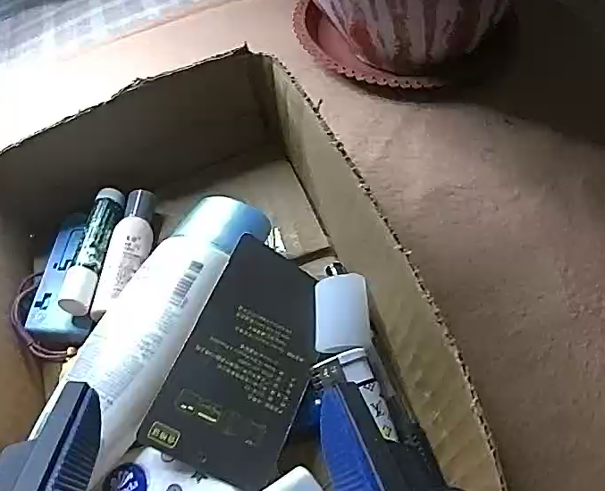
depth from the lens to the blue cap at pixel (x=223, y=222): 0.240 m
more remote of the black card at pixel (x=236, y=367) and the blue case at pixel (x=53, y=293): the blue case
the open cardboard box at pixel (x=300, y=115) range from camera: 0.252 m
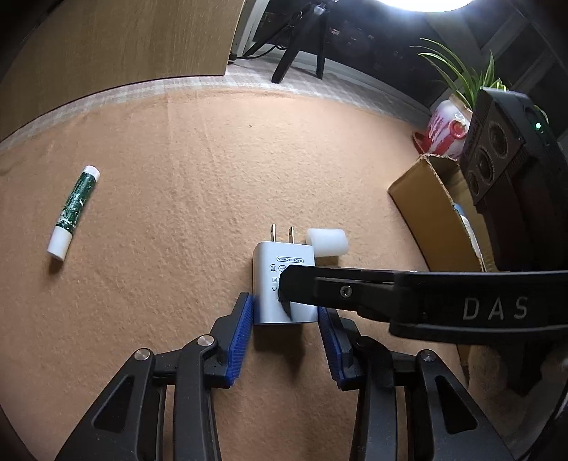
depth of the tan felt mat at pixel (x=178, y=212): 0.136 m
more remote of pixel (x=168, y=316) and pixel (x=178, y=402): pixel (x=168, y=316)
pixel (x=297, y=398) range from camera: 0.113 m
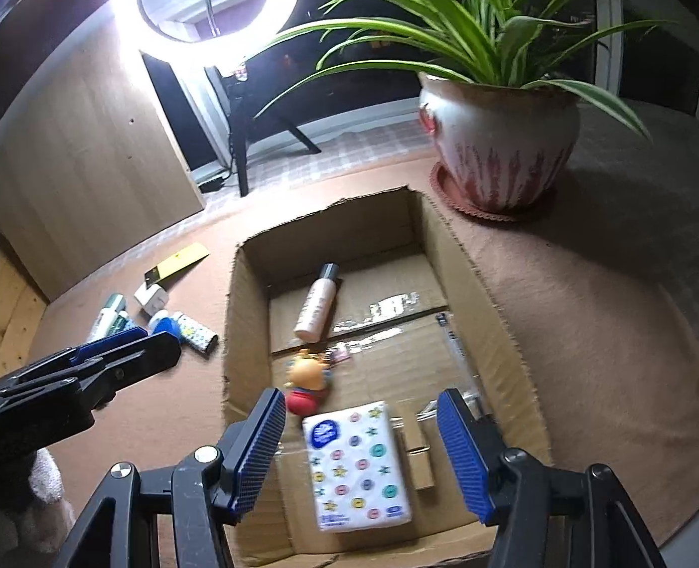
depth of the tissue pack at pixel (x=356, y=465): 0.155 m
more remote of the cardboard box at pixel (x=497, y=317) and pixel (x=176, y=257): pixel (x=176, y=257)
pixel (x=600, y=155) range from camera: 0.345 m
